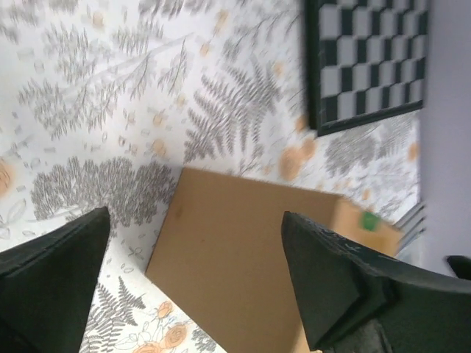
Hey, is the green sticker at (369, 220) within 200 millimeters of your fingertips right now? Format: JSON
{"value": true}

